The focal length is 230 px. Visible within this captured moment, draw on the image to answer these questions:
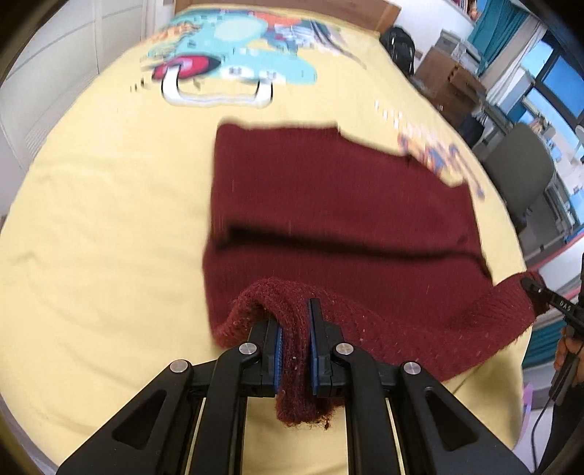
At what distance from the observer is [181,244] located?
0.747 ft

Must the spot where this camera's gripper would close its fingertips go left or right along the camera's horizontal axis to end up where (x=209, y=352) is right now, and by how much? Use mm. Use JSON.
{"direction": "left", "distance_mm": 82}

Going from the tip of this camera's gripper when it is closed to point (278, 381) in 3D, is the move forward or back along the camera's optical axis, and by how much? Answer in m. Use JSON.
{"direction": "back", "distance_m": 0.063}

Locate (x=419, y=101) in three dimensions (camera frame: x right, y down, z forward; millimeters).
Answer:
(566, -652, 738)

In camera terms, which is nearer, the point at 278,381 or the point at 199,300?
the point at 278,381

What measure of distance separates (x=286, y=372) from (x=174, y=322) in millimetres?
160

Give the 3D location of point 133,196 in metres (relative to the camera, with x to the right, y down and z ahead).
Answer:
(-0.207, -0.065, 0.232)

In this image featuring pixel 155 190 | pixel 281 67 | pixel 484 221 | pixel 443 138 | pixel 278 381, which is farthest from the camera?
pixel 443 138

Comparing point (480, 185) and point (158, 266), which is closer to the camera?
point (158, 266)

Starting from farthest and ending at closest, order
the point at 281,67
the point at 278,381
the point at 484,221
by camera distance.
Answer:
1. the point at 281,67
2. the point at 484,221
3. the point at 278,381

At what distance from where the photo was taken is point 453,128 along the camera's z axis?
4.852 feet

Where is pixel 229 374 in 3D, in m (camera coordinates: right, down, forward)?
(-0.021, 0.041, 0.062)

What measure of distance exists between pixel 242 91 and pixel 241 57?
0.890 feet

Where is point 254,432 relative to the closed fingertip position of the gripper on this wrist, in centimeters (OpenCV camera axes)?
(-3.8, 14.3, 2.9)

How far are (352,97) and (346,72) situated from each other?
0.837 feet

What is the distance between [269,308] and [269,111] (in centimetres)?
38.5

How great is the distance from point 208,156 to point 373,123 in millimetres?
379

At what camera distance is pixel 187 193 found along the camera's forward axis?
0.26m

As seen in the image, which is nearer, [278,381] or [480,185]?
[278,381]

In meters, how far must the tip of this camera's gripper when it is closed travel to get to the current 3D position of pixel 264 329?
0.04

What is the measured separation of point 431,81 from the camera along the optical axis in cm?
122.9

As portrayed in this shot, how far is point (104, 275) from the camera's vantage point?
18.7 cm

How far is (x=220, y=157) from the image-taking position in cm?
26.3

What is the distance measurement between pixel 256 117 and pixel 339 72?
1.639 ft

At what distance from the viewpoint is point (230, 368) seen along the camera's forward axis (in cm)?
6.5

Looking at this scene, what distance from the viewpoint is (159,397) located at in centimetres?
5.1

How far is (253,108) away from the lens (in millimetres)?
359
